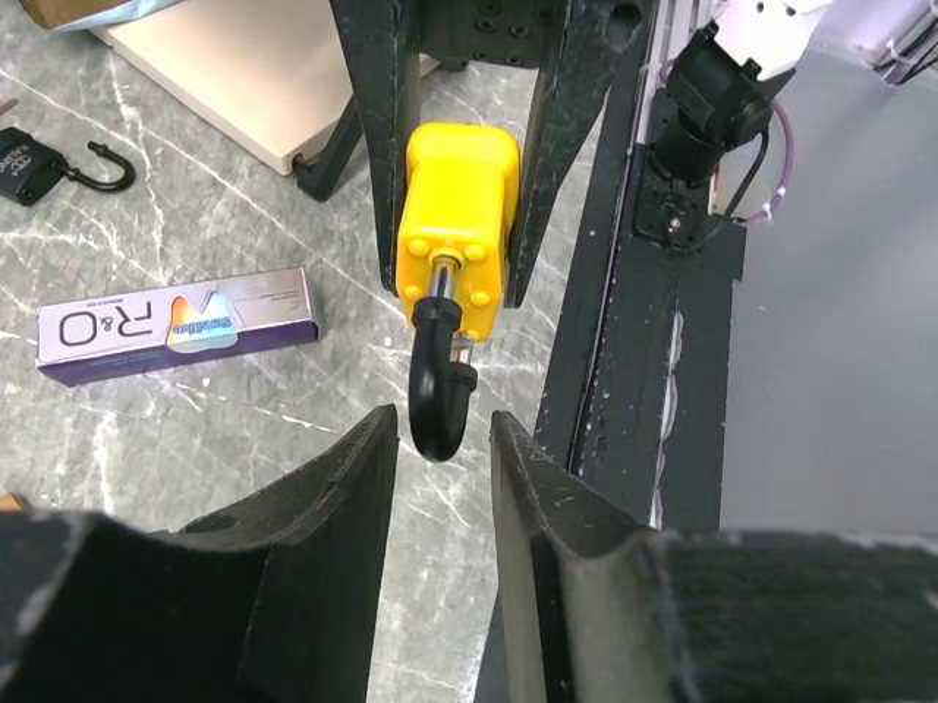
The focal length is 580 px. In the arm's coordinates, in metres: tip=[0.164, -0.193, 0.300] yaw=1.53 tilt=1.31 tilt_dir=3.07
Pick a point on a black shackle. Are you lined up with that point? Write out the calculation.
Black shackle: pixel (437, 396)
Going straight down, the gripper lands at: (444, 423)
Gap right in the picture ~ -0.004 m
Gap up in the picture ~ -0.005 m (measured in the arm's xy plane; from this camera angle, the point appears above the landing spot)
Picture right, in the arm's axes = (cos(yaw), sin(yaw)) = (cos(1.53), sin(1.53)) = (0.041, 0.999)
Picture up, in the arm's axes = (-sin(yaw), cos(yaw)) = (-0.999, 0.041)
Move = gap right * picture right + gap up * picture up = -0.004 * (0.041, 0.999) + (-0.005) * (-0.999, 0.041) = (0.005, -0.004) m
Goal = tip + move = (0.164, -0.193) + (0.005, -0.004) = (0.169, -0.197) m
Distance to move = sqrt(0.005**2 + (-0.004)**2) = 0.006 m
Lined up (within 0.02 m)? 0.006 < 0.02, so yes
